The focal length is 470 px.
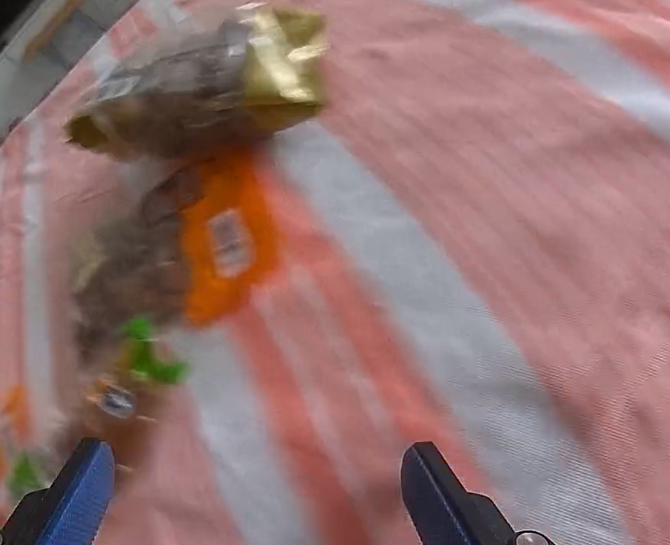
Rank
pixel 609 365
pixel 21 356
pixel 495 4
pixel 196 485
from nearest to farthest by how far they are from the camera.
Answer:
pixel 609 365 → pixel 196 485 → pixel 495 4 → pixel 21 356

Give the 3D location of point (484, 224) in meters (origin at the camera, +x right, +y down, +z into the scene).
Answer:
(0.047, -0.016, 0.143)

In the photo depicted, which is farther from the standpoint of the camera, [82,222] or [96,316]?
[82,222]

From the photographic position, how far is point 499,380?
121 mm

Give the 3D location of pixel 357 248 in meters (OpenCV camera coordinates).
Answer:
(0.008, -0.008, 0.162)

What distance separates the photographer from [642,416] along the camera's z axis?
0.323ft

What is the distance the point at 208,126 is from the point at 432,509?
166 millimetres

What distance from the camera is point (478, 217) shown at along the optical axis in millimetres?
145

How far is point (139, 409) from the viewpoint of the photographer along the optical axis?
0.578 ft

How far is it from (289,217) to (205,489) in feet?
0.35

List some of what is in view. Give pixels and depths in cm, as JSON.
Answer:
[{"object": "green-edged packet", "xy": [136, 367], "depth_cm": 18.0}, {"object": "gold-ended bag", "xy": [212, 84], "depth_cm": 18.6}, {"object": "orange-backed packet", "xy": [220, 244], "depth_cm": 19.4}]

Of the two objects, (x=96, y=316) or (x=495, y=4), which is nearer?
(x=495, y=4)

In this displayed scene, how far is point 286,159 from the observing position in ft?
0.65

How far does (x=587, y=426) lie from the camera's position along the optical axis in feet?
0.34

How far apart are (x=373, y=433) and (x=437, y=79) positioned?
13.6 cm

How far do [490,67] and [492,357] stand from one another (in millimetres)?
114

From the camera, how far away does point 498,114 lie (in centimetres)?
15.7

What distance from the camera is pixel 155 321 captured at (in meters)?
0.19
